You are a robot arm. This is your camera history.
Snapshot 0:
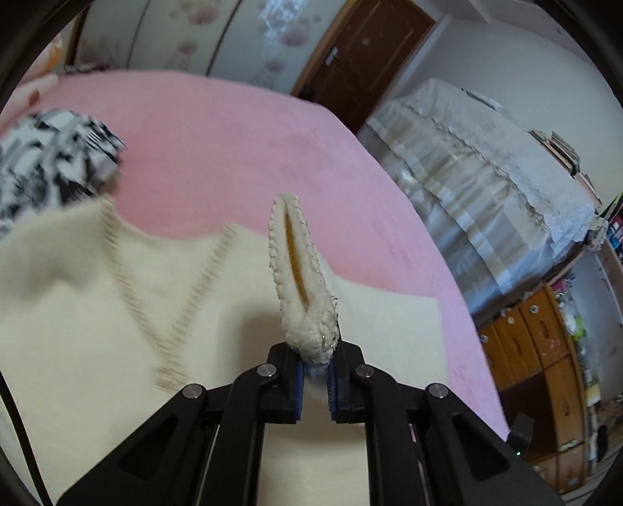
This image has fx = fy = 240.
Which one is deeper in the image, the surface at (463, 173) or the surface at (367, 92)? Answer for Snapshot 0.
Of the two, the surface at (367, 92) and the surface at (463, 173), the farther is the surface at (367, 92).
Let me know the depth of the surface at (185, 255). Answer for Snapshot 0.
The scene depth at the surface at (185, 255) is 0.277 m.
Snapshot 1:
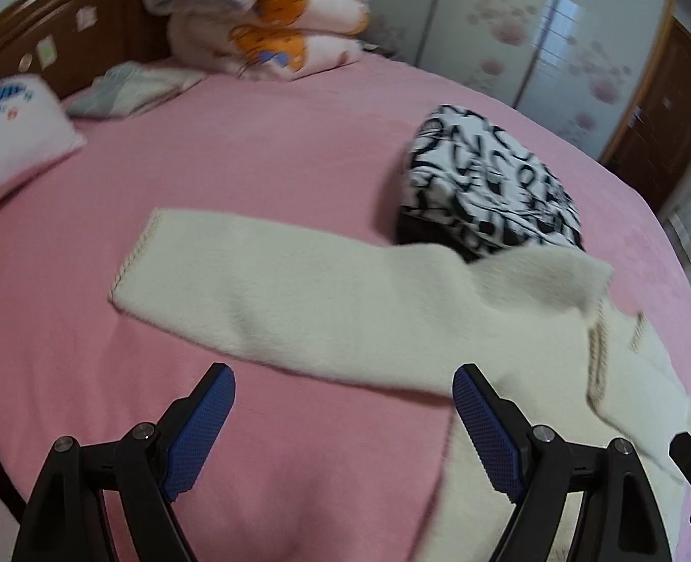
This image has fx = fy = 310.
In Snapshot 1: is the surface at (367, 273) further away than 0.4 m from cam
no
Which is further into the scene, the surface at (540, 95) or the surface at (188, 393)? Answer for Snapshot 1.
Of the two, the surface at (540, 95) and the surface at (188, 393), the farther is the surface at (540, 95).
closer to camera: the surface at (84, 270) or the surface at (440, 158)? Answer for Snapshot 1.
The nearer to the camera, of the surface at (84, 270) and the surface at (440, 158), is the surface at (84, 270).
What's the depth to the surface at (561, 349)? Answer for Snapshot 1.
From the lens, the surface at (561, 349) is about 0.311 m away.
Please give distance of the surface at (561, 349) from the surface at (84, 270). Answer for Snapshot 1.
Going straight from the surface at (561, 349) to the surface at (84, 270) covers 0.577 m.
